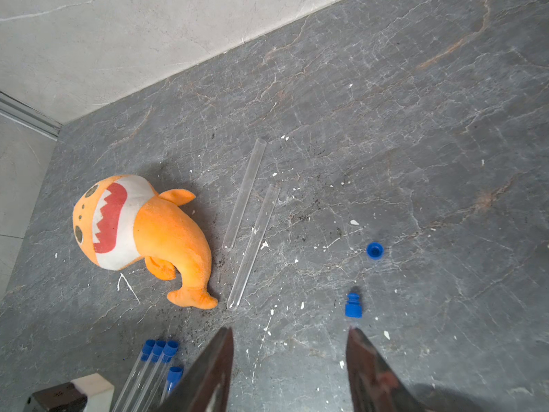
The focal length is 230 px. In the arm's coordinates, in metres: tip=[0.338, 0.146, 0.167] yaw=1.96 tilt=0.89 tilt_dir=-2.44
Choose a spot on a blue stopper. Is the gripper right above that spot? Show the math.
Blue stopper: at (353, 306)
Going straight down, the gripper lands at: (347, 318)
Offset right in the picture: about 0.006 m
Offset up in the picture: about 0.010 m
Picture right, in the arm's axes = (cos(yaw), sin(yaw)) = (cos(1.96), sin(1.96)) = (-0.379, 0.925)
Picture up, in the arm's axes = (-sin(yaw), cos(yaw)) = (-0.925, -0.379)
Move = offset right * picture right + offset up * picture up = 0.006 * (-0.379, 0.925) + 0.010 * (-0.925, -0.379) = (-0.012, 0.002) m
New position = tip + move = (0.338, 0.146) + (-0.012, 0.002) = (0.326, 0.148) m
Length of the move = sqrt((-0.012)^2 + 0.002^2) = 0.012 m
Lined up (within 0.02 m)? 0.012 < 0.02, so yes
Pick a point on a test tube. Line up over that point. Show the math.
Test tube: at (273, 191)
Going straight down, the gripper lands at: (347, 318)
Offset right in the picture: about -0.085 m
Offset up in the picture: about 0.140 m
Picture right, in the arm's axes = (cos(yaw), sin(yaw)) = (cos(1.96), sin(1.96)) = (-0.379, 0.925)
Picture up, in the arm's axes = (-sin(yaw), cos(yaw)) = (-0.925, -0.379)
Move = offset right * picture right + offset up * picture up = -0.085 * (-0.379, 0.925) + 0.140 * (-0.925, -0.379) = (-0.097, -0.132) m
New position = tip + move = (0.338, 0.146) + (-0.097, -0.132) = (0.241, 0.014) m
Length of the move = sqrt((-0.097)^2 + (-0.132)^2) = 0.164 m
Lined up to begin with (within 0.02 m)? 0.164 >= 0.02, so no
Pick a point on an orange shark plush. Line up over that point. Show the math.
Orange shark plush: at (131, 224)
Going straight down, the gripper lands at: (347, 318)
Offset right in the picture: about -0.238 m
Offset up in the picture: about 0.092 m
Picture right, in the arm's axes = (cos(yaw), sin(yaw)) = (cos(1.96), sin(1.96)) = (-0.379, 0.925)
Picture up, in the arm's axes = (-sin(yaw), cos(yaw)) = (-0.925, -0.379)
Move = offset right * picture right + offset up * picture up = -0.238 * (-0.379, 0.925) + 0.092 * (-0.925, -0.379) = (0.005, -0.255) m
New position = tip + move = (0.338, 0.146) + (0.005, -0.255) = (0.343, -0.109) m
Length of the move = sqrt(0.005^2 + (-0.255)^2) = 0.255 m
Lined up to begin with (within 0.02 m)? 0.255 >= 0.02, so no
